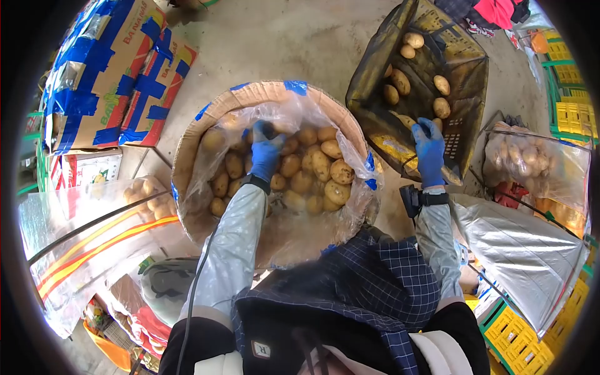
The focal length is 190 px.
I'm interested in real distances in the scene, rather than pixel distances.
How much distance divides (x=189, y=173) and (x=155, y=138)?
13.20 inches

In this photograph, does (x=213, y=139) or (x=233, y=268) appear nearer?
(x=233, y=268)

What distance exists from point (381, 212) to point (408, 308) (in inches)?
19.38

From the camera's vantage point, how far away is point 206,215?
493mm

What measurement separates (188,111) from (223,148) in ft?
1.036

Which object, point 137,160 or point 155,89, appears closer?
point 155,89

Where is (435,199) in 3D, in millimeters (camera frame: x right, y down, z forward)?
(247, 13, 324)

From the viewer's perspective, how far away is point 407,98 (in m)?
0.578

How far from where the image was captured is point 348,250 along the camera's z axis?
1.323 feet

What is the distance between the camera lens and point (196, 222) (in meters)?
0.432

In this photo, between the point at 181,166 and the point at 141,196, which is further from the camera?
the point at 141,196

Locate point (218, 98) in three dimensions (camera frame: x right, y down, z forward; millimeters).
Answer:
(-195, -202, 340)

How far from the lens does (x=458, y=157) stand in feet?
1.556

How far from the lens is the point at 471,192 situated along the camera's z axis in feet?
2.274

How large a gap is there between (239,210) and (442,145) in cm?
43.8

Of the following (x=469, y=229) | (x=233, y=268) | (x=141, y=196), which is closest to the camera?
(x=233, y=268)

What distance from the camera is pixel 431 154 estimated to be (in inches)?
12.62

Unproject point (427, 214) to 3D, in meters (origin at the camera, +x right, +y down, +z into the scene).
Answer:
(0.237, 0.043, 0.338)

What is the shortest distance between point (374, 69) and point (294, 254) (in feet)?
1.570

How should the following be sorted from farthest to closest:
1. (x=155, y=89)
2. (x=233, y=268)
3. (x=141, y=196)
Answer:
1. (x=141, y=196)
2. (x=155, y=89)
3. (x=233, y=268)

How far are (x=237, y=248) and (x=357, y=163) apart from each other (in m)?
0.285

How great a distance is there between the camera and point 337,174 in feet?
1.606

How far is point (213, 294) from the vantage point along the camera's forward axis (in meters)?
0.213
